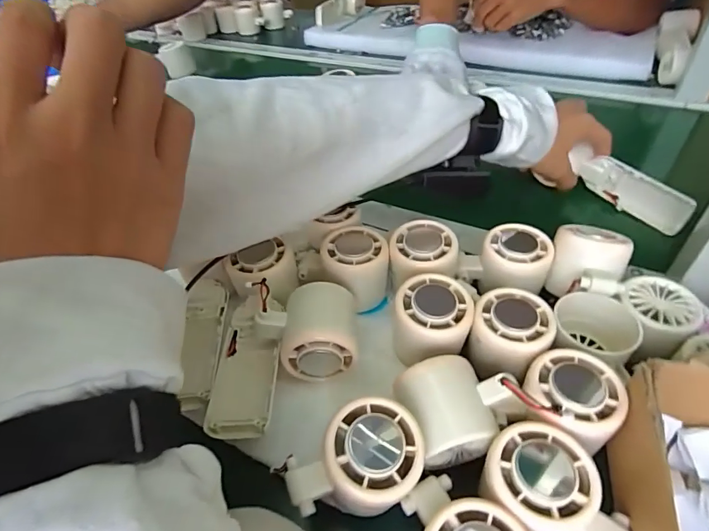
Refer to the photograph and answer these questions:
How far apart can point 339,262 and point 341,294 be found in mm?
28

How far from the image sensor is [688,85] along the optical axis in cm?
62.0

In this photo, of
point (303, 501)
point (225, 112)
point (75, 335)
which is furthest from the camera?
point (225, 112)

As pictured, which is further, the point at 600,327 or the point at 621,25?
the point at 621,25

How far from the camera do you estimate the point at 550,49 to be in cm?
73.8

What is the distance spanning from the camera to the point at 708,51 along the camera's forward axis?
0.592m

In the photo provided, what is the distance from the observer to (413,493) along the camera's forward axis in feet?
0.790

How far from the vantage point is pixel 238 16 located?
97.2 centimetres

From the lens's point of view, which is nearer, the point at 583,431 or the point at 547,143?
the point at 583,431

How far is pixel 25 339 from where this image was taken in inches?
5.75

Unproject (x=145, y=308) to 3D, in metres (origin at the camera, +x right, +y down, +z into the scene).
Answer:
(-0.085, 0.017, 0.172)

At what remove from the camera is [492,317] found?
0.298 meters

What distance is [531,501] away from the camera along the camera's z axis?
8.52 inches

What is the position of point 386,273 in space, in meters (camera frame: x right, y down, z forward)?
(0.028, 0.006, 0.362)

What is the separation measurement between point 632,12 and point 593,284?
28.67 inches

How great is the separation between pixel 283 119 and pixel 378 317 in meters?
0.179

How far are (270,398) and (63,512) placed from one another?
0.166m

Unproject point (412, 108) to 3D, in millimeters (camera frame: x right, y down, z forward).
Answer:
(42, -114, 307)

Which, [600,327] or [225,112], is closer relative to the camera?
[225,112]

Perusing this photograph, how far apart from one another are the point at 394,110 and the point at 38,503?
0.284 meters

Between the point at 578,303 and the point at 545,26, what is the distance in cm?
68.0

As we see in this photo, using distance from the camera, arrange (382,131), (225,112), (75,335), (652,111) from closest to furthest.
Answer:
(75,335) → (225,112) → (382,131) → (652,111)

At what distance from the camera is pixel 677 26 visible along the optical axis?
74.8 centimetres
